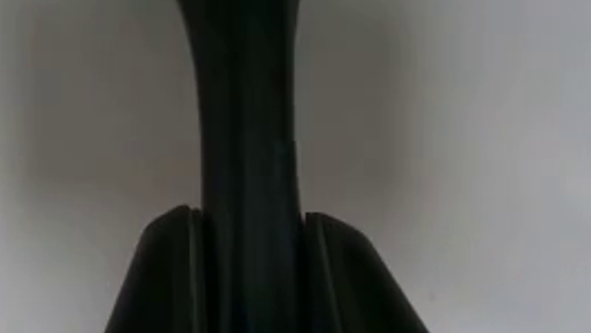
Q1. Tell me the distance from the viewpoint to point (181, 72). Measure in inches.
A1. 6.7 inches

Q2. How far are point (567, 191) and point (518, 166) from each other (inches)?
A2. 0.6 inches

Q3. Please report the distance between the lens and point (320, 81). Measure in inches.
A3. 7.0 inches

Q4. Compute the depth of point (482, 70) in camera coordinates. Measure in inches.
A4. 7.1 inches

